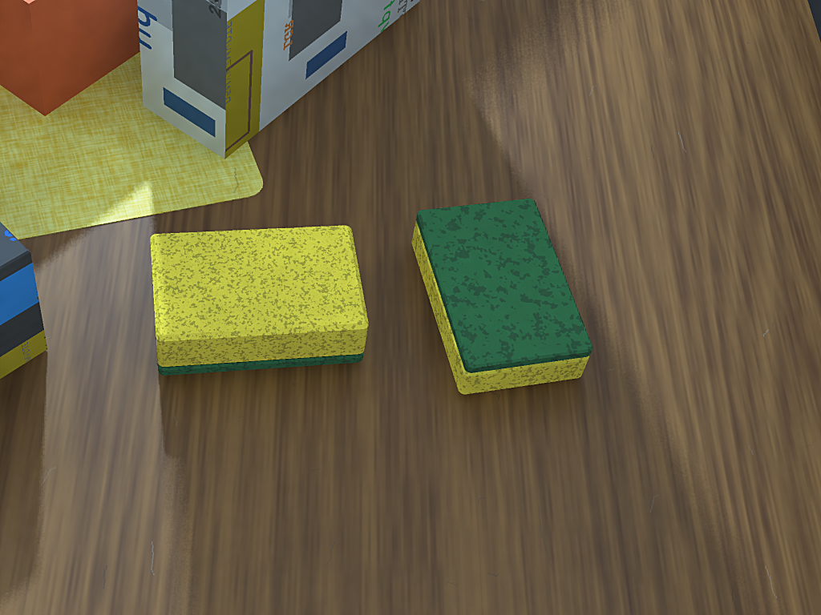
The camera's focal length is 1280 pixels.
- Guess how far the sponge located at (256, 299) is from the lens. I need it in inches. Roughly is fine.
- 23 in
- So how far away from us is the spot at (653, 370) in this picture? I need it in inches. Roughly is fine.
- 24 in
- If I'm looking through this camera, how far away is the spot at (74, 126)? I need it in inches. Roughly is fine.
- 26 in
- From where this photo was taken, how far away is the spot at (327, 146)? I need it in inches. Roughly is fine.
- 27 in
- Give the depth of the spot at (260, 456) relative to the camera. I need it in inches. Roughly is fine.
- 22 in
